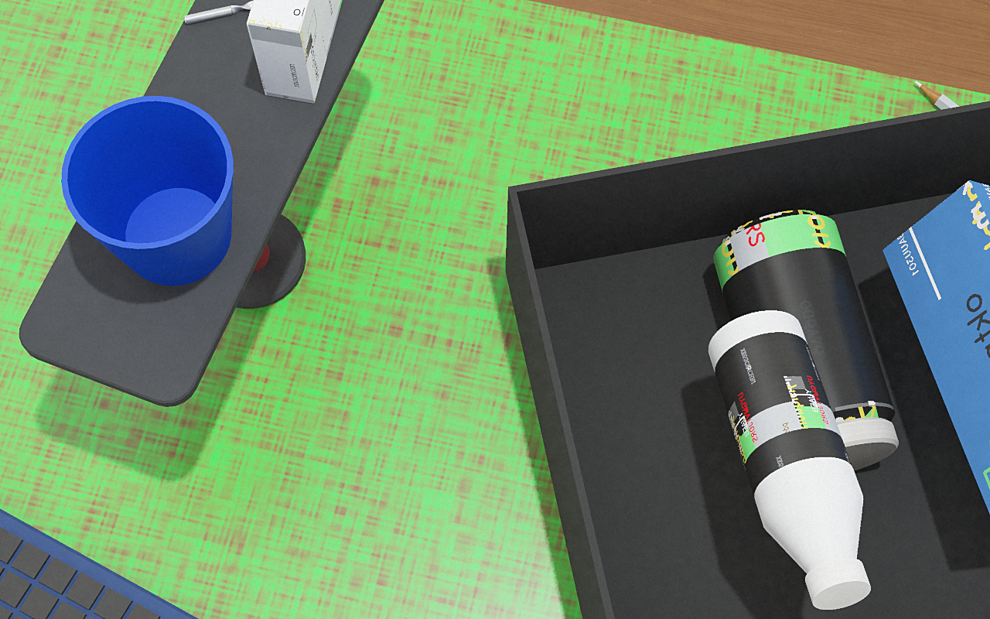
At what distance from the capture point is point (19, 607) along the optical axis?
2.865 ft

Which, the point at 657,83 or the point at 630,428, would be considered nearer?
the point at 630,428

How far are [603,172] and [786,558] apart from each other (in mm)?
254

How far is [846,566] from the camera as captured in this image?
2.468 ft

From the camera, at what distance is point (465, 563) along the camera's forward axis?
898 millimetres

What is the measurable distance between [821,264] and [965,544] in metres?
0.189

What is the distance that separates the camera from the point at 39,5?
1041mm

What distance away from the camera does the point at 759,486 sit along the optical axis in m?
0.789

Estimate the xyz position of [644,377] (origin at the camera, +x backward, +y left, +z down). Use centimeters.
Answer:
(-94.0, -9.3, 4.3)

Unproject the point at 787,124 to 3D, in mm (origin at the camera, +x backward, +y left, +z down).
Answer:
(-1010, -195, -124)

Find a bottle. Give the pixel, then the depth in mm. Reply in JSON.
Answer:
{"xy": [793, 452], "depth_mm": 780}

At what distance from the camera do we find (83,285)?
2.614 feet

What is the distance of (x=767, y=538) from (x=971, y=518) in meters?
0.124

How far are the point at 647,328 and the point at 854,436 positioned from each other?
0.521ft

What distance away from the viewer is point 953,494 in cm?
91.3

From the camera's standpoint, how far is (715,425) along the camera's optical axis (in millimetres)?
928

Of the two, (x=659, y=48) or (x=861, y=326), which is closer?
(x=861, y=326)

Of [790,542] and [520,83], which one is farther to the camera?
[520,83]
